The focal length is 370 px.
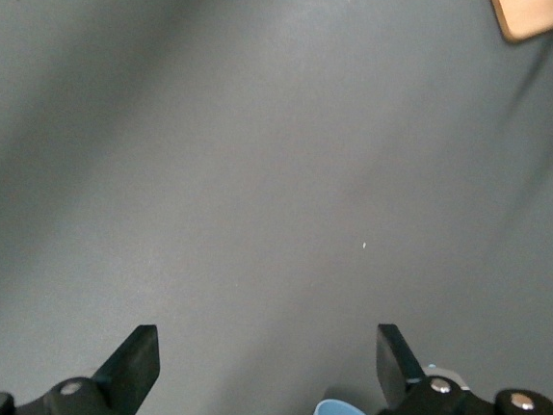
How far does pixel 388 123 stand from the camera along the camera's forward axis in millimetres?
412

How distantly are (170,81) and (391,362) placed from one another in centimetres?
38.2

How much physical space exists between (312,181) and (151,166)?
0.180 meters

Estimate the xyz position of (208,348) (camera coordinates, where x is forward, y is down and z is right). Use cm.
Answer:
(42.3, 15.9, -7.7)

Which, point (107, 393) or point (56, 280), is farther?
point (56, 280)

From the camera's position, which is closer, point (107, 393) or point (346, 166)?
point (107, 393)

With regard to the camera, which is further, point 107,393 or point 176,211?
point 176,211

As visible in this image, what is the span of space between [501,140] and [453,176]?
0.068 m

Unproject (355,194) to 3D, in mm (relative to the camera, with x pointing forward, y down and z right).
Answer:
(415, -15, 88)

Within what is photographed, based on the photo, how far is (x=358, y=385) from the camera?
0.421 metres

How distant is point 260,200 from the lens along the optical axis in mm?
417

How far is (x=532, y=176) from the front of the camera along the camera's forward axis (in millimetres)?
410

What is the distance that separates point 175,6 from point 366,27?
21.3 centimetres

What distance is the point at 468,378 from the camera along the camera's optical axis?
418 millimetres

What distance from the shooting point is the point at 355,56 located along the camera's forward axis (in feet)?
1.348

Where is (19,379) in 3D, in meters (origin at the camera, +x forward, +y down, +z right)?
(0.428, 0.197, -0.293)

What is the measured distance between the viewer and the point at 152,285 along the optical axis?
0.422 meters

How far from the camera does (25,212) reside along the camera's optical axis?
0.423 m

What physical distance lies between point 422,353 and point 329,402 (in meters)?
0.119

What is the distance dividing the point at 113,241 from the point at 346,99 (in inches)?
12.03

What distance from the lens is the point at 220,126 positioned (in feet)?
1.365
